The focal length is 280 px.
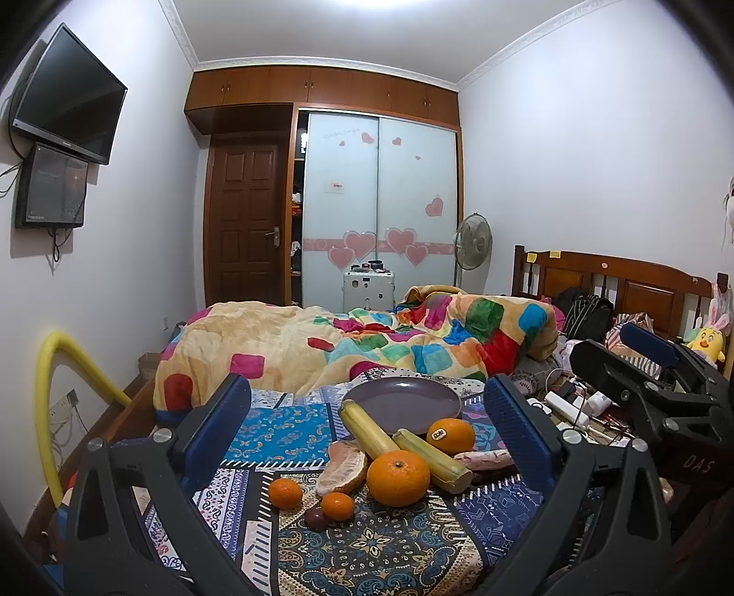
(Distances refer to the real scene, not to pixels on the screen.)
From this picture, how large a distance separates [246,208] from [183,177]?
749 millimetres

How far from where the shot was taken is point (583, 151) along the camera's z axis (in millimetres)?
1095

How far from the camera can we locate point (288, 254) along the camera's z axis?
2136 millimetres

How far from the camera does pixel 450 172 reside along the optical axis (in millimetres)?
2357

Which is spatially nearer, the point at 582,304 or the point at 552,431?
the point at 552,431

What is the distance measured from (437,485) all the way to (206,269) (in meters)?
2.91

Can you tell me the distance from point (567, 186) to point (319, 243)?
1.86m

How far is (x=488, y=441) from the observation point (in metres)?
0.34

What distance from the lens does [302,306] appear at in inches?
89.65

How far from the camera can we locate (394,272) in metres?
2.38

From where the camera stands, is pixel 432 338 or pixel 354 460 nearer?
pixel 354 460

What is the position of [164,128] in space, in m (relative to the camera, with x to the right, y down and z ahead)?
(-1.521, -1.248, 1.406)

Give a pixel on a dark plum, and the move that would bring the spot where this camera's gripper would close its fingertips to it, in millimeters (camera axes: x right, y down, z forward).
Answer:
(317, 517), offset (-49, 180, 77)

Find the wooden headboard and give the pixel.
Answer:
(619, 279)

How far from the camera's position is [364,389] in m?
0.50

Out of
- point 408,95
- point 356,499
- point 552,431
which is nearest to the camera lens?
point 552,431

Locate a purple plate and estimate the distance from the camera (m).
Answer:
(404,404), 0.459 m

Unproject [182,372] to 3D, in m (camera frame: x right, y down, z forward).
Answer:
(-0.500, 0.207, 0.621)

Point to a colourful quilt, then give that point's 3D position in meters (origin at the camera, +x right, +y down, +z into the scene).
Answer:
(367, 339), at (-0.002, 0.145, 0.932)

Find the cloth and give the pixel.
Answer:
[367, 550]

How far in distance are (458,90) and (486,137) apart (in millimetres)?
782

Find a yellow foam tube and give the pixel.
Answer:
(43,389)

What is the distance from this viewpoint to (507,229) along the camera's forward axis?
1.88 m
